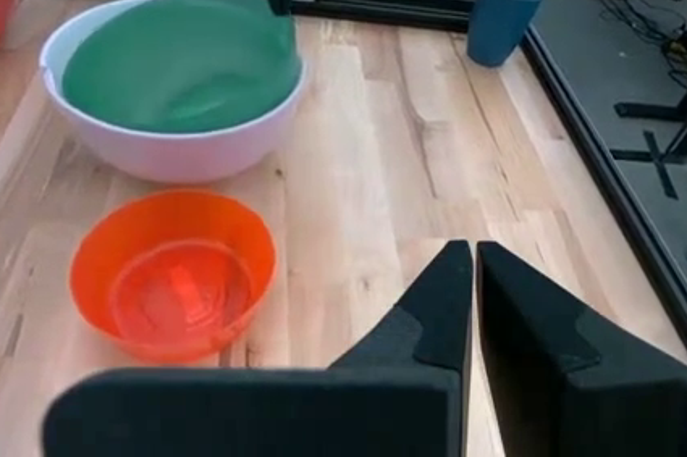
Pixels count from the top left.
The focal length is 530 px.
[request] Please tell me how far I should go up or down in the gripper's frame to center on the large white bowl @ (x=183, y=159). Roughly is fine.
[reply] Shift 6 centimetres down.
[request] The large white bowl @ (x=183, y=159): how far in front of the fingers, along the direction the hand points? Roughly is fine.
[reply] Close to 24 centimetres.
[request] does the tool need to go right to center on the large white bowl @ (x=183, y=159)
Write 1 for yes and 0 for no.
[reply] 0
